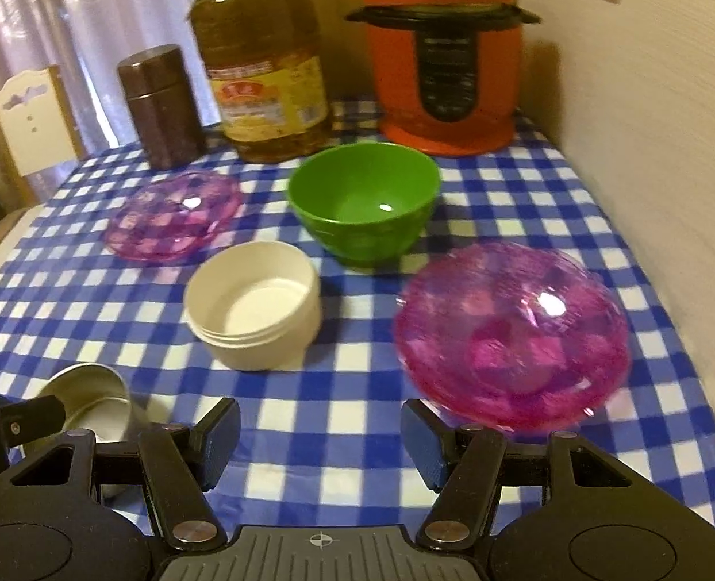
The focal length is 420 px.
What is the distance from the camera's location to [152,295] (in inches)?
17.28

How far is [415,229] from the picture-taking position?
1.273 feet

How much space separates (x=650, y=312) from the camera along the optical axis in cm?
35.0

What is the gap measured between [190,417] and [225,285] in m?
0.14

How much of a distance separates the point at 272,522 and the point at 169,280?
301 mm

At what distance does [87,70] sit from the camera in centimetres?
132.3

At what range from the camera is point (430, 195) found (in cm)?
37.5

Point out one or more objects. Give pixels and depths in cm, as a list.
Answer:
- translucent pink plastic plate (514, 329): 35.2 cm

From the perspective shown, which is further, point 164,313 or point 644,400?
point 164,313

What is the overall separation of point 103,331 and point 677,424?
561 mm

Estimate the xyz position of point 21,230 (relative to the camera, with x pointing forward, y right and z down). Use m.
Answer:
(1.238, -1.247, -0.241)

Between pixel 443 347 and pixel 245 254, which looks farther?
pixel 245 254

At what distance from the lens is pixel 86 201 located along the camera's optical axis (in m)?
0.61

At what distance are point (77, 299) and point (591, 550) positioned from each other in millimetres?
546

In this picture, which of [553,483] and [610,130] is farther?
[610,130]

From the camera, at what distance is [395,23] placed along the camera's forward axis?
45.1cm

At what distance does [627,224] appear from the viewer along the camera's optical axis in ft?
1.39

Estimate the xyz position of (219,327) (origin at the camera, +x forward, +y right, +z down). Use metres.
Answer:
(0.390, -0.130, 0.034)
